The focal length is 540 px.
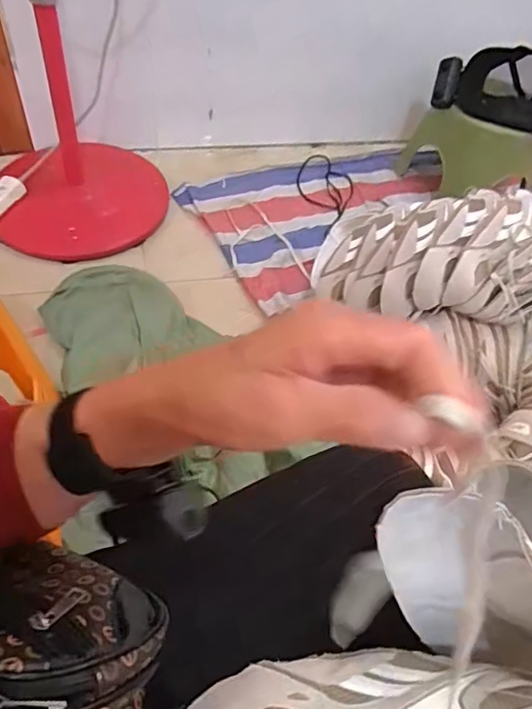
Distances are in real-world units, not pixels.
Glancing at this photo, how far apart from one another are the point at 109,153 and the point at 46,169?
0.27 meters

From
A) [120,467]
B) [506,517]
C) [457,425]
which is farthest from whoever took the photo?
[506,517]

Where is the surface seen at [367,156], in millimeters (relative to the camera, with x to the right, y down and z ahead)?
(285, -561, 1530)

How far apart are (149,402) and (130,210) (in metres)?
1.19

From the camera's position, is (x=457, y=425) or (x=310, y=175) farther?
(x=310, y=175)

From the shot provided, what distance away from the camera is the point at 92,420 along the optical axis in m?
0.27

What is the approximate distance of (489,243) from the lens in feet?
2.66

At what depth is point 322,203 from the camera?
143.6 cm

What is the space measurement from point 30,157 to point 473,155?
3.639 feet

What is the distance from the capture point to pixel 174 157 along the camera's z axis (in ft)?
5.22

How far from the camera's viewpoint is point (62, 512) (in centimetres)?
32.2

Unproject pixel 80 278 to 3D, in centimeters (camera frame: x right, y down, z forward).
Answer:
(-38.8, -16.0, 111.3)

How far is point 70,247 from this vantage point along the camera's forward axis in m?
1.20

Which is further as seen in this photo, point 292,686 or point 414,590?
point 414,590

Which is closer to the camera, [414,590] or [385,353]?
[385,353]

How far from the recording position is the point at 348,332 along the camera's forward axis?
20.4cm

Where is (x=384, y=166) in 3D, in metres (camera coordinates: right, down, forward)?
(0.331, -0.528, 1.517)

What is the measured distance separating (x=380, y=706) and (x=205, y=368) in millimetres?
251

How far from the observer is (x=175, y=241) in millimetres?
1317

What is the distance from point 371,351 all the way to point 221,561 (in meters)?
0.24

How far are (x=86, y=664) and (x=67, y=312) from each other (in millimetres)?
935

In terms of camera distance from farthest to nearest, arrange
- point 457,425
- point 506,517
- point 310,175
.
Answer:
point 310,175 → point 506,517 → point 457,425

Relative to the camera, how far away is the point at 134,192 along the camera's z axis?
133.2cm
